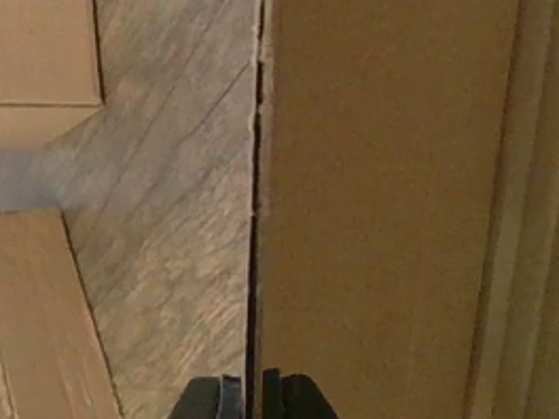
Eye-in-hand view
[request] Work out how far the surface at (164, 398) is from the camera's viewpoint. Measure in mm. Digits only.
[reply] 380
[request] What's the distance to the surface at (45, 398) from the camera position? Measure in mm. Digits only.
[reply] 405
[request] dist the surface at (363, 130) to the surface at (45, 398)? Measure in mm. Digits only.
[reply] 310
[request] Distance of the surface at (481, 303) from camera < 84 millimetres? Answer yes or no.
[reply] no
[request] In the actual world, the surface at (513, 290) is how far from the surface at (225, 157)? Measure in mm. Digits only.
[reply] 160
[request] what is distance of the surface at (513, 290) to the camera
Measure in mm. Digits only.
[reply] 193
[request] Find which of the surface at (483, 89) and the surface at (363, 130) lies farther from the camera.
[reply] surface at (483, 89)
